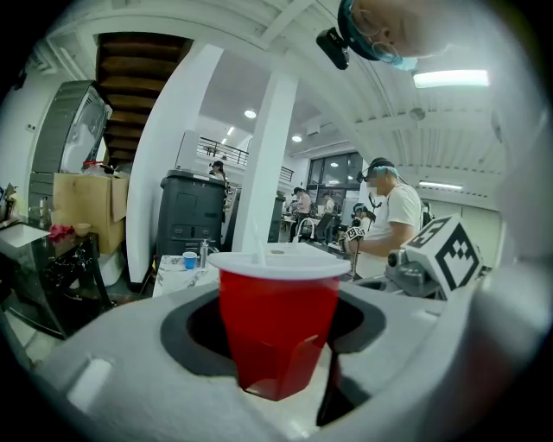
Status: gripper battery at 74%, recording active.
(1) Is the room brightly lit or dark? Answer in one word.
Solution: Bright
(2) I want to know how far the cup at column 276, row 333 is from the camera. Give it in meters. No need to be exact.
Solution: About 0.06 m.
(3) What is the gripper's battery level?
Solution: The gripper's battery is at 74%.
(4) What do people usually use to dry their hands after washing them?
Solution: A towel
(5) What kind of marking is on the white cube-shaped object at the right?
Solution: A black-and-white square pattern
(6) Depth-wise, which is further back, the spot at pixel column 285, row 122 or the spot at pixel column 219, row 119?
Solution: Looks like the spot at pixel column 219, row 119.
(7) Depth comparison between the spot at pixel column 369, row 111 and the spot at pixel column 360, row 293: which is farther?
Solution: The spot at pixel column 369, row 111 lies farther out.
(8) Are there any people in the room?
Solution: Yes, several people
(9) Using depth, how far is the spot at pixel column 360, row 293 from the cup at column 276, row 333 in meters? No need to be exact.
Solution: Approximately 0.06 m.
